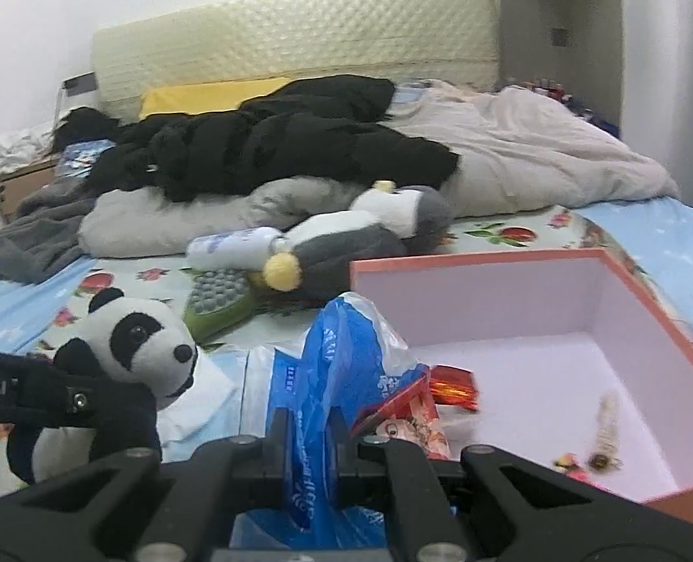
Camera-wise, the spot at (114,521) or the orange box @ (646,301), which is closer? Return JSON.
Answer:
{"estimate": "spot at (114,521)"}
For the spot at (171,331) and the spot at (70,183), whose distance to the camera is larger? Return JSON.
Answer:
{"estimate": "spot at (70,183)"}
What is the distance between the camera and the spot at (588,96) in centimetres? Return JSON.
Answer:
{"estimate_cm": 196.9}
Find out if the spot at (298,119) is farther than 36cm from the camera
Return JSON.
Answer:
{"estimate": true}
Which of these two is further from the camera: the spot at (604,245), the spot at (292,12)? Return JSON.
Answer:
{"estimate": "spot at (292,12)"}
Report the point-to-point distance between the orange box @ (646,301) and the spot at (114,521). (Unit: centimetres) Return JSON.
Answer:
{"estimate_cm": 50.5}
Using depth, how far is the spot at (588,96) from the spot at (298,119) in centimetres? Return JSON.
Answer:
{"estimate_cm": 176.4}
